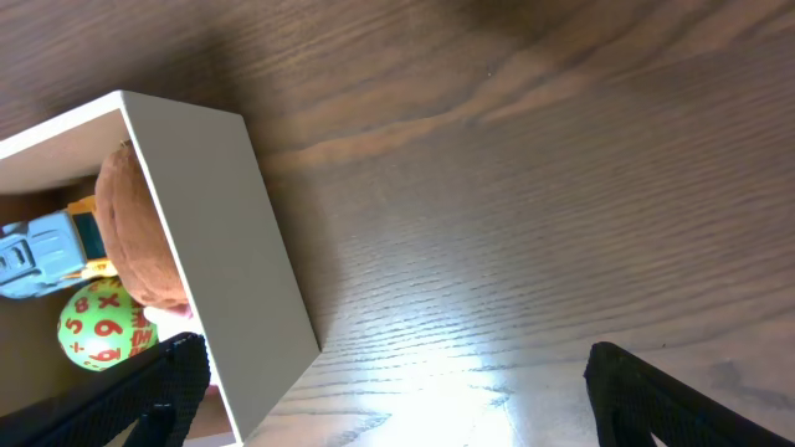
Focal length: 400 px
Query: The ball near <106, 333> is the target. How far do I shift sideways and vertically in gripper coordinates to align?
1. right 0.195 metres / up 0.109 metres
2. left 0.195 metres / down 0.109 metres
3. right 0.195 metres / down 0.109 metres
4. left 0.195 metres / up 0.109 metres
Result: 2
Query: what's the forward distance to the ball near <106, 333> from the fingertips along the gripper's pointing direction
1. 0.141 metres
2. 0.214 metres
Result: 1
